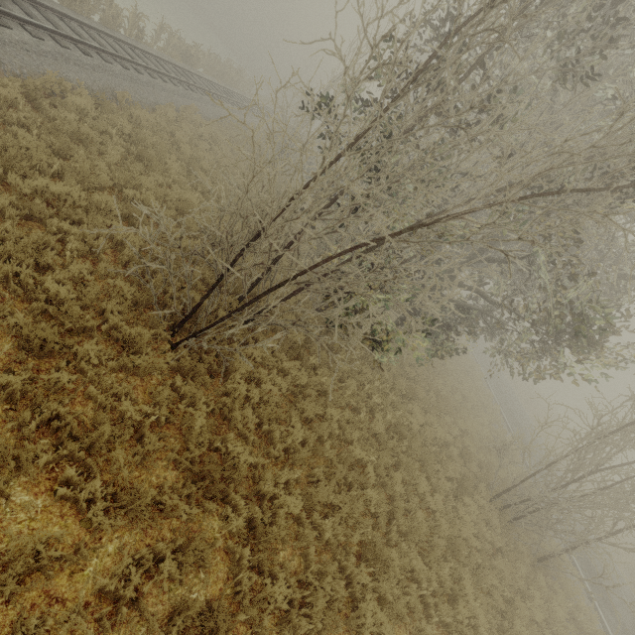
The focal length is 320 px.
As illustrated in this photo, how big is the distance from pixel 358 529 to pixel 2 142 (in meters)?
11.0

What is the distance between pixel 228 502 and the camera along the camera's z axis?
17.7 feet

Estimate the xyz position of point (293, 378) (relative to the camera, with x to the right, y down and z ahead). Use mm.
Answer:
(-651, 1635, 8508)

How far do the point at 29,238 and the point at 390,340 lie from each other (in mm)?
7651

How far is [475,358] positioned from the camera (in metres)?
29.9

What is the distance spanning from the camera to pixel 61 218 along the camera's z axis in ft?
20.7

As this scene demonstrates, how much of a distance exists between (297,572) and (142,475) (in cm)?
317

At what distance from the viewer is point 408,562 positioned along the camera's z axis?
22.5ft

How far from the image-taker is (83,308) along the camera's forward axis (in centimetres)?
588

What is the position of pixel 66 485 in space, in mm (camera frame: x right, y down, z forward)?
(-3280, 2202, 4156)

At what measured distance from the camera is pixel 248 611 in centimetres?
455

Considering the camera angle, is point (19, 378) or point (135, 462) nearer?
point (19, 378)

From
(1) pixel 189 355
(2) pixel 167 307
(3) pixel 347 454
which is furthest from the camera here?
(3) pixel 347 454

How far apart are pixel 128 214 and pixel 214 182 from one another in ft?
18.3

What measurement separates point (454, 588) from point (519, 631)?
9.01 feet

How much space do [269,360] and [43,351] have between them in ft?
14.5

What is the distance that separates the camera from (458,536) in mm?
9250

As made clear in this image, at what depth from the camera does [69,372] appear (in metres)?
5.04

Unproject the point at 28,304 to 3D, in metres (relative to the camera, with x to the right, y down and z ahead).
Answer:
(-4.79, -0.22, 5.25)

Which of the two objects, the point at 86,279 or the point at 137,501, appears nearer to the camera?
the point at 137,501

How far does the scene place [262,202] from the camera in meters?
4.96

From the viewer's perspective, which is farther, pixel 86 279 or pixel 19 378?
pixel 86 279

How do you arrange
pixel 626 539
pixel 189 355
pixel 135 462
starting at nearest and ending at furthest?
pixel 135 462
pixel 189 355
pixel 626 539
